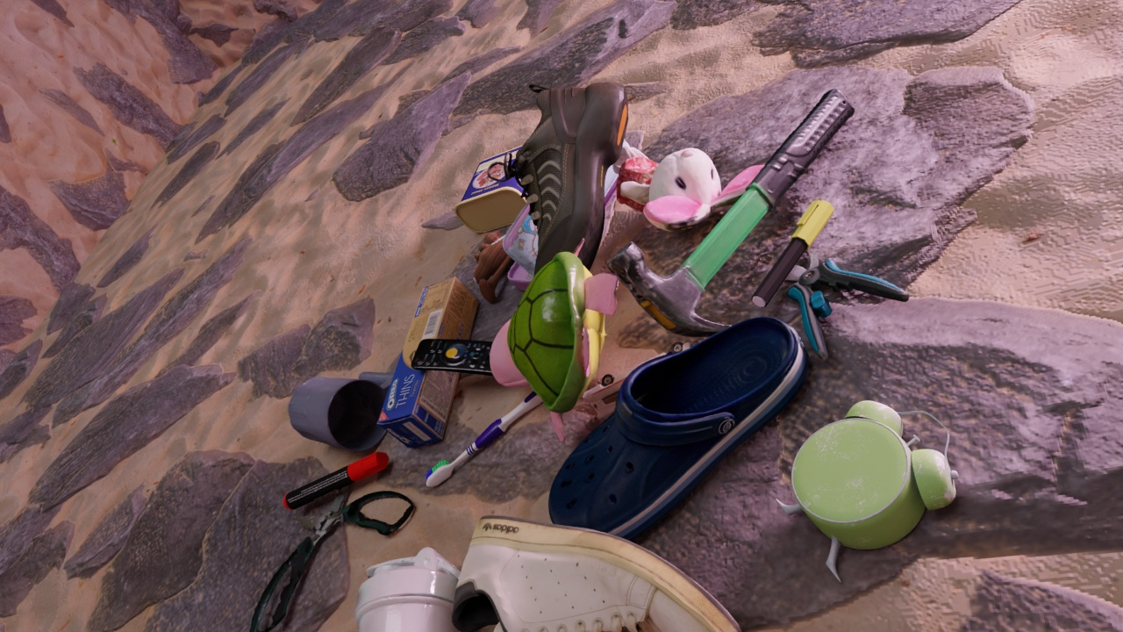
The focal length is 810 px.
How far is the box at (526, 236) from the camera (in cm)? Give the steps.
Opposite edges: (503, 249), (643, 154)
Physical span across the view ~ 20.0 cm
Span in the image = sqrt((643 - 503)**2 + (249 - 154)**2) = 169 px
Distance from the camera = focal length * physical span / span in the image = 810 * 20.0 / 169 = 95.9 cm
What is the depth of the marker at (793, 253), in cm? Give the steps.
Opposite edges: (826, 201), (753, 303)
Physical span across the view ~ 11.2 cm
Span in the image = sqrt((826 - 753)**2 + (303 - 201)**2) = 125 px
Distance from the camera = focal length * physical span / span in the image = 810 * 11.2 / 125 = 72.6 cm
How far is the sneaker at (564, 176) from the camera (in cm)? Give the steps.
Opposite edges: (579, 87), (538, 270)
Physical span across the view ~ 19.5 cm
Span in the image = sqrt((579 - 538)**2 + (270 - 87)**2) = 188 px
Distance from the camera = focal length * physical span / span in the image = 810 * 19.5 / 188 = 84.0 cm
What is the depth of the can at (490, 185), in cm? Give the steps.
Opposite edges: (520, 146), (473, 231)
Physical span across the view ~ 13.2 cm
Span in the image = sqrt((520 - 473)**2 + (231 - 146)**2) = 97 px
Distance from the camera = focal length * physical span / span in the image = 810 * 13.2 / 97 = 110.2 cm
